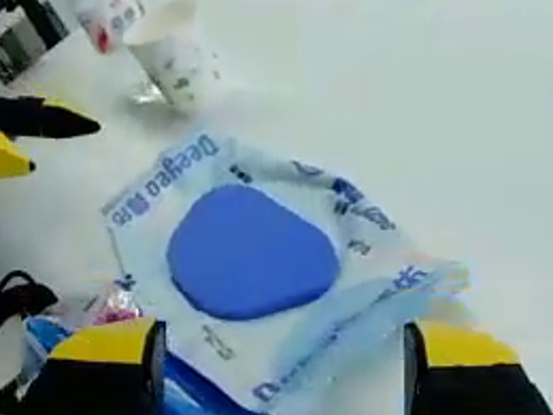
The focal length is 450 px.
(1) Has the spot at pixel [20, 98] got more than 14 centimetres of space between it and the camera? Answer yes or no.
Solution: yes
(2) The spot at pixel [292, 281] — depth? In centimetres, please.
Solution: Somewhere near 20.9 centimetres.
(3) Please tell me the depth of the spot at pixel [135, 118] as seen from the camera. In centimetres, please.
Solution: Roughly 40.2 centimetres from the viewpoint.
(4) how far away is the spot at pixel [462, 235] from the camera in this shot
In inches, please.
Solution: It's 8.5 inches away.
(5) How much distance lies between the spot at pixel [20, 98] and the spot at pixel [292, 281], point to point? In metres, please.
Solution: Straight line: 0.244 metres.
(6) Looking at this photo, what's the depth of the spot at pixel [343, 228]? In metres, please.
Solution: Around 0.228 metres.
